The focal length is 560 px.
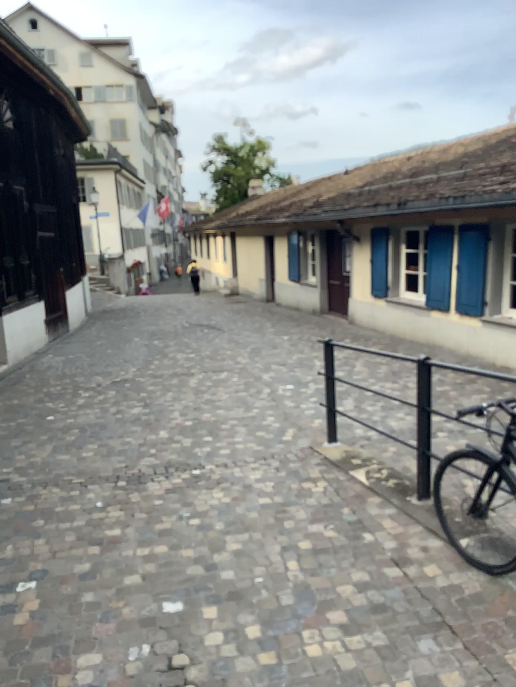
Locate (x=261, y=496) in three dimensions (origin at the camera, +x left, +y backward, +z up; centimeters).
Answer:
(-3, -402, -115)

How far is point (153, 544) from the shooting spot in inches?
132

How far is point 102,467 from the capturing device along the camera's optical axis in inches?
185

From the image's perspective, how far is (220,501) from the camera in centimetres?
394

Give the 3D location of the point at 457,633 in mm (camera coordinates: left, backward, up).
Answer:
(-861, -2426, -1281)

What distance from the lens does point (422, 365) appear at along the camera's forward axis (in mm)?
3516

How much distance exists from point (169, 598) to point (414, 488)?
1.90m

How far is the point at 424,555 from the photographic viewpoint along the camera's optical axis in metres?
3.10

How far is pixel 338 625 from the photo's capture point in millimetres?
2525

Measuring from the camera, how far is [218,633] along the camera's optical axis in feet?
8.23

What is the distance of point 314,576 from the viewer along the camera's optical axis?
2.94 meters

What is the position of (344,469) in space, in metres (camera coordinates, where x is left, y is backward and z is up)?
(-0.69, -4.47, -1.06)

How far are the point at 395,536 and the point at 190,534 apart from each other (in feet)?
4.04

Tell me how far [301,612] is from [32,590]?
1.39 meters

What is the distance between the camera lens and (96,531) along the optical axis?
3535 millimetres
